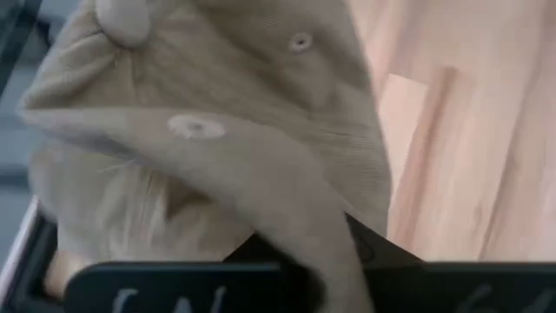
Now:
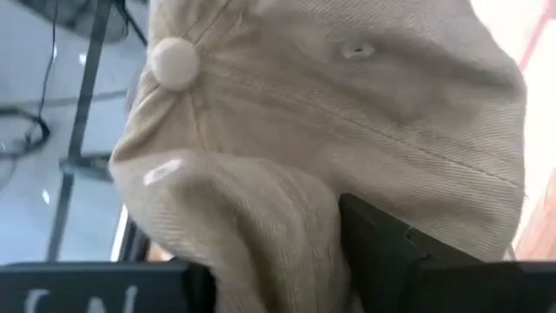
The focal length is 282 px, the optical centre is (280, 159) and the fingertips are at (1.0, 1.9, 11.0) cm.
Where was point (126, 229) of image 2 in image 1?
[26, 234]
